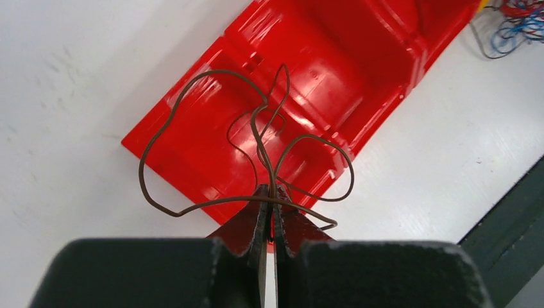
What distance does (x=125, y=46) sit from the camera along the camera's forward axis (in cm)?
28.9

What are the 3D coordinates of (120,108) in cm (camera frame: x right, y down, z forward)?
(-16.5, -5.3, 29.2)

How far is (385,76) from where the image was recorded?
0.310m

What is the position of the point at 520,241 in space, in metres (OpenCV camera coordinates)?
(0.362, 0.124, 0.401)

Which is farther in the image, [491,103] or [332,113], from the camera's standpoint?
[491,103]

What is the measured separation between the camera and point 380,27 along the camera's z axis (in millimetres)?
258

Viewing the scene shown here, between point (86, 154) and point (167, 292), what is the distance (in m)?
0.321

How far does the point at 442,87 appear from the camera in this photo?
0.358 metres

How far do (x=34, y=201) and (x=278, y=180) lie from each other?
0.258 meters

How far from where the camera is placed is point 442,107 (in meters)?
0.360

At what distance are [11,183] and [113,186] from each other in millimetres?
97

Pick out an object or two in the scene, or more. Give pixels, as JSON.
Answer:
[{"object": "single brown cable", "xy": [262, 151]}]

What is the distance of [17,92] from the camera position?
0.901 ft

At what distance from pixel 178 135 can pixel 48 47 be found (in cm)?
15.5

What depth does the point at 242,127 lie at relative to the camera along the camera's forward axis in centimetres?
31.3

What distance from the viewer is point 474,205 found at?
1.251ft

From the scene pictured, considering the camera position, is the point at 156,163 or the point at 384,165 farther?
the point at 384,165

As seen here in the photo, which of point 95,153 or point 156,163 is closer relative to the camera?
point 156,163
